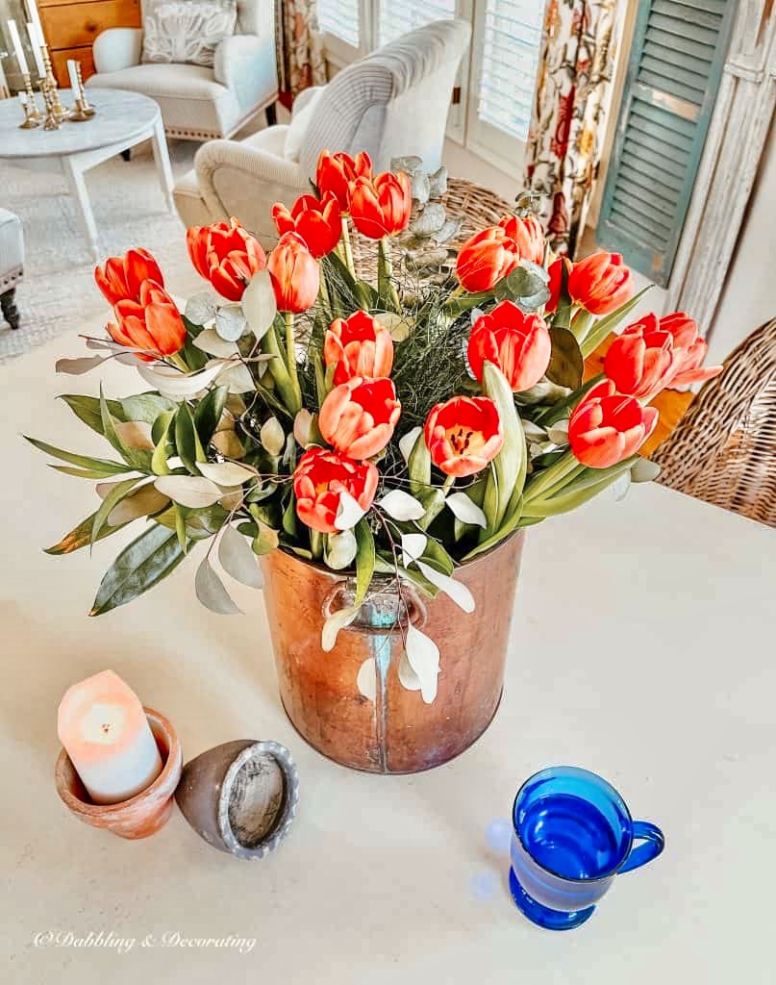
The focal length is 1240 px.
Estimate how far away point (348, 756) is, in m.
1.011
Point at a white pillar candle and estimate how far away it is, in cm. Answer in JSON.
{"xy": [109, 738], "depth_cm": 90.4}
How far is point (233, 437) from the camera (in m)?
0.861
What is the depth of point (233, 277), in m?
0.803
